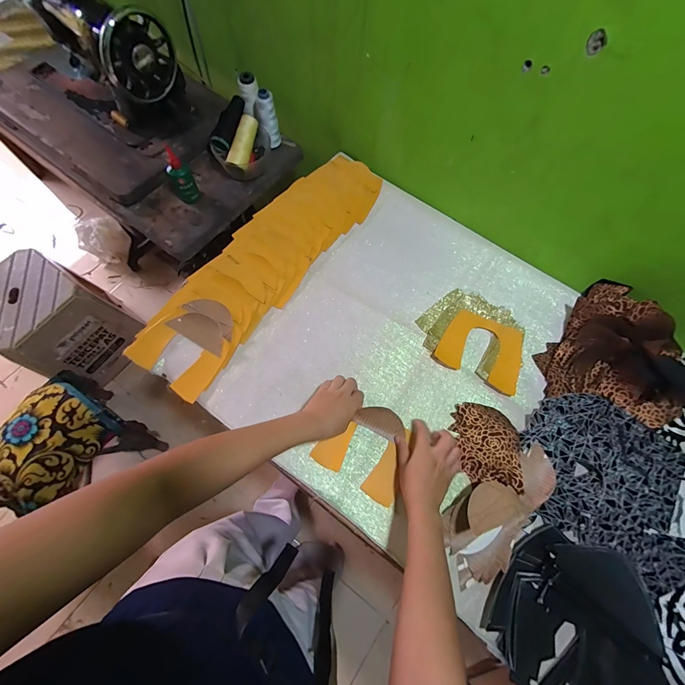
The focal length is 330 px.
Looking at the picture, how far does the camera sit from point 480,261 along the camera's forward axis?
2.261 feet

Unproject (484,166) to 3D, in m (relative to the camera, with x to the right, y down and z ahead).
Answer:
(0.256, -0.317, 0.600)

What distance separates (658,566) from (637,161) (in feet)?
1.86

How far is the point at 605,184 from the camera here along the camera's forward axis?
506 mm

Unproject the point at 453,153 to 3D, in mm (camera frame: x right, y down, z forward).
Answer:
(207, -352, 620)

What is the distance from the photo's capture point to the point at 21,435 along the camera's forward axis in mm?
888

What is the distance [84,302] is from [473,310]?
1.11 meters

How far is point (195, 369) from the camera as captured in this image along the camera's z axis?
0.58 meters

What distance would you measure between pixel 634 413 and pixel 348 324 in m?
0.51

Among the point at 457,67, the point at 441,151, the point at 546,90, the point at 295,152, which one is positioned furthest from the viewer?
the point at 295,152

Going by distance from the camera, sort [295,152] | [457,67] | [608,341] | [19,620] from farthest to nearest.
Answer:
[295,152]
[608,341]
[457,67]
[19,620]

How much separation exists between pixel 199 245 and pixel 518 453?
0.71m

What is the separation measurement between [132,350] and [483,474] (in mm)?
618

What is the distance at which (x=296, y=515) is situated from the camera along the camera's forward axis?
3.736 feet

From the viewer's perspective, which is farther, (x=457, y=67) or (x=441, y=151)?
(x=441, y=151)

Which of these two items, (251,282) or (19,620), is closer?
(19,620)

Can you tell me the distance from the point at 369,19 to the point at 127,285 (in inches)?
56.91

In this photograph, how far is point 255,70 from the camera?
77.1 cm

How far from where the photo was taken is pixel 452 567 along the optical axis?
0.49 meters

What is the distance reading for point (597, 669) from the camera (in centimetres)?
44.4

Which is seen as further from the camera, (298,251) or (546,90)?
(298,251)

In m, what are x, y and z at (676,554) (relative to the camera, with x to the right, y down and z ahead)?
(0.466, 0.296, 0.466)

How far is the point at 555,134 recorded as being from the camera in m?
0.49
